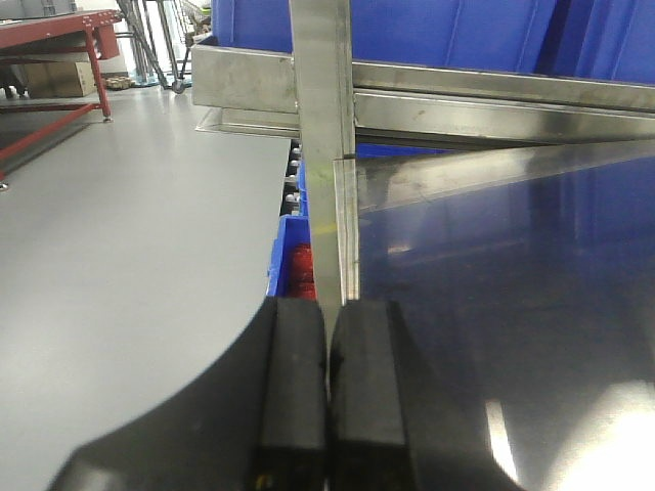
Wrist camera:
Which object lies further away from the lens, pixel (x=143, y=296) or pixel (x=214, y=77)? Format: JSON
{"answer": "pixel (x=143, y=296)"}
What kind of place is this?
It looks like an industrial or workshop space with a smooth grey floor.
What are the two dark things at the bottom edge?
They look like the fingers of the gripper.
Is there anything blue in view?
Yes, there is.
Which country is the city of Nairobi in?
Kenya
